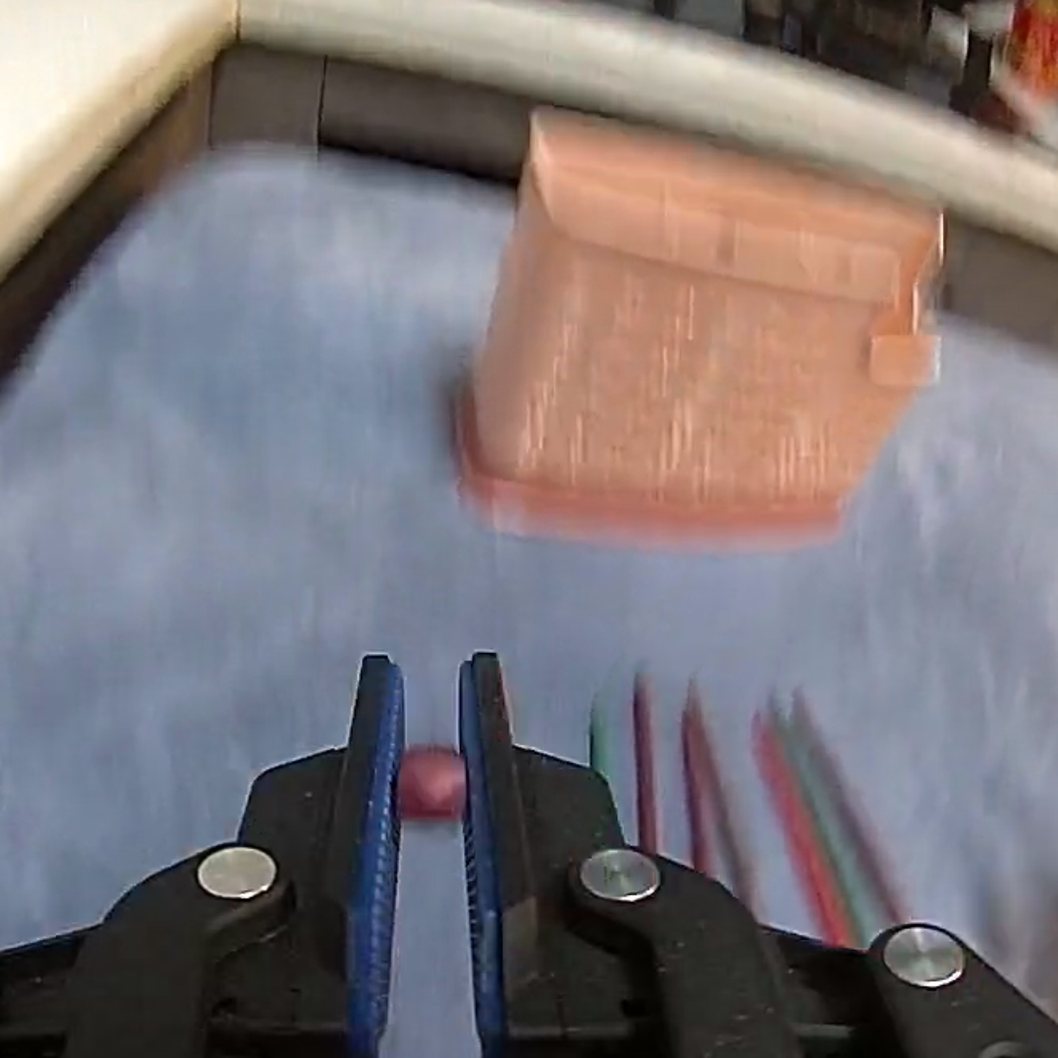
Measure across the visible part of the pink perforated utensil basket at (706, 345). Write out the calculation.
Physical size ≈ 16.6 cm
Edges: (658, 541), (757, 161)
Size in pixels = √((757 − 658)² + (541 − 161)²) = 393 px
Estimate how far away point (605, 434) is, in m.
0.380
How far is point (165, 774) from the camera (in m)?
0.293
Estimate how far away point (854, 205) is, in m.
0.378
